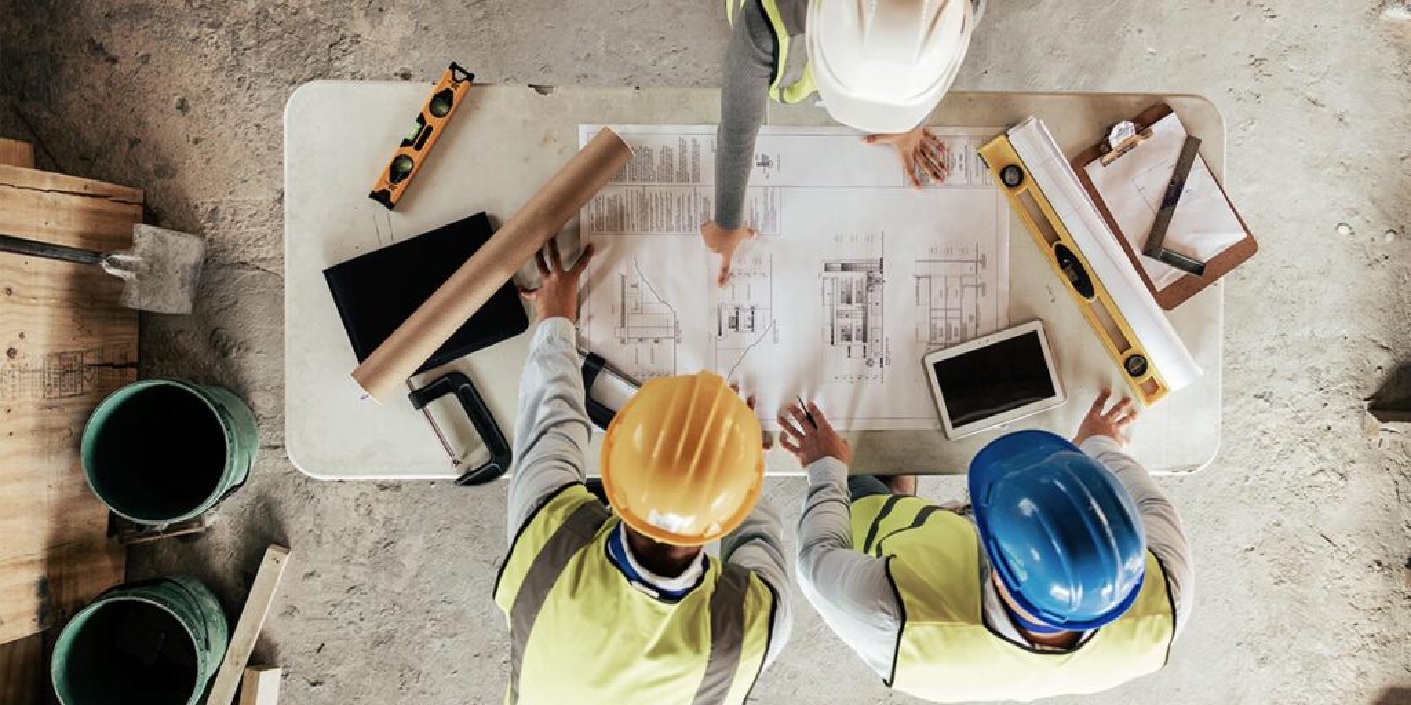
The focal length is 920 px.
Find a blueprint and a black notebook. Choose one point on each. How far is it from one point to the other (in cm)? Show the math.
Blueprint: at (799, 270), depth ~ 172.9 cm
Black notebook: at (415, 282), depth ~ 170.9 cm
Offset in the image plane ~ 71.4 cm
Depth offset = 172.9 - 170.9 = 2.0 cm
Distance = sqrt(offset in the image plane**2 + depth offset**2) = sqrt(71.4**2 + 2.0**2) = 71.4 cm
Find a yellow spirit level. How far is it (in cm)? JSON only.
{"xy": [1090, 260], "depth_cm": 171.3}
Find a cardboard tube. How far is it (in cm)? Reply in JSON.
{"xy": [491, 266], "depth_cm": 163.4}
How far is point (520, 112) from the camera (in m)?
1.72
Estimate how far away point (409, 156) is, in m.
1.70
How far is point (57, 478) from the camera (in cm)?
216.9
